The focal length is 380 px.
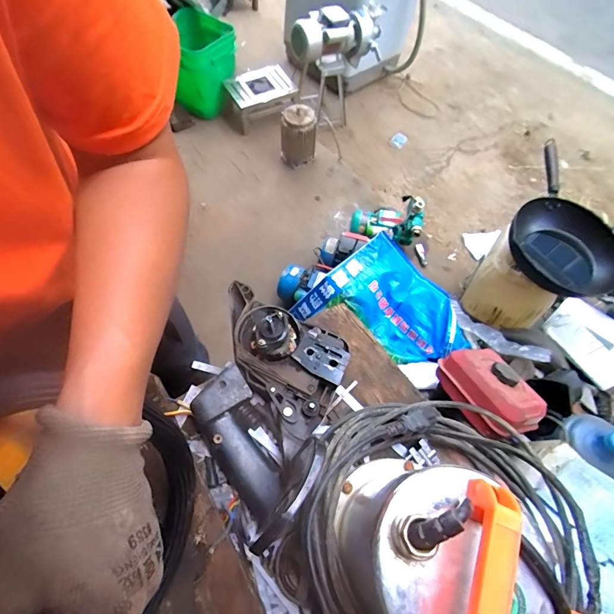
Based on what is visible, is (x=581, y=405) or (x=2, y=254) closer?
(x=2, y=254)

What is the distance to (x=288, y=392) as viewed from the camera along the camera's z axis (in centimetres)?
43.0

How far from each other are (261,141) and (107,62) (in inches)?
72.00

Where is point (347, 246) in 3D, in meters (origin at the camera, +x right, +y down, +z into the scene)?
(0.150, -0.225, 1.398)

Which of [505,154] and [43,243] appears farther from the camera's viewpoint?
[505,154]

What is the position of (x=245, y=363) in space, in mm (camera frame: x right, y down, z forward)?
(-73, 67, 446)

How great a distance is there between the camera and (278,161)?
6.238 feet

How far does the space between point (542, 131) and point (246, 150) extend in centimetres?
162.0

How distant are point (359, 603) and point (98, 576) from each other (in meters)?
0.217

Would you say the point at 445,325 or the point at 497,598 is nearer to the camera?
the point at 497,598

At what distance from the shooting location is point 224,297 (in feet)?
5.127

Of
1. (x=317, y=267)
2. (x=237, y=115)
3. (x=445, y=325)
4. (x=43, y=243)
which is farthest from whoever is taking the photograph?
(x=237, y=115)

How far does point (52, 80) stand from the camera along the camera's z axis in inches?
8.56

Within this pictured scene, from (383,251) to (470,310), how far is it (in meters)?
0.371

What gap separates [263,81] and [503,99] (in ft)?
4.942

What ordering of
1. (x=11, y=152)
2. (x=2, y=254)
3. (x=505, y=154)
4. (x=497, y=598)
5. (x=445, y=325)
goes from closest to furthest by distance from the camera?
(x=497, y=598) → (x=11, y=152) → (x=2, y=254) → (x=445, y=325) → (x=505, y=154)

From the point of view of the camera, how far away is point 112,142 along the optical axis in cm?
25.9

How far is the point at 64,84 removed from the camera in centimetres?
22.1

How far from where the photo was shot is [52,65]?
21.1 centimetres

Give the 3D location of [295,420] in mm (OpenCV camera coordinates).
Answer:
(-13, 126, 416)

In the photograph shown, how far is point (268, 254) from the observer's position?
162.4 cm

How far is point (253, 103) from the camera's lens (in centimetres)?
190.7

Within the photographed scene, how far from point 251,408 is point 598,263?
3.477ft
